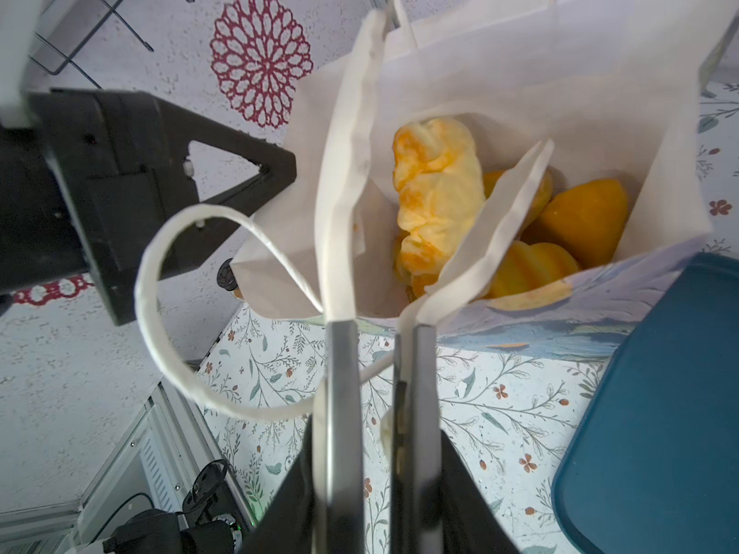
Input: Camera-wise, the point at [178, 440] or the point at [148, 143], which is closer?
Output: the point at [148, 143]
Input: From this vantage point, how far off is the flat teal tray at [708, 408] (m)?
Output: 0.242 m
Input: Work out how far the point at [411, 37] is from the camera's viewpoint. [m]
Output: 0.164 m
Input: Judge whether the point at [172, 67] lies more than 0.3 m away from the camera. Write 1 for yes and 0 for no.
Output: 1
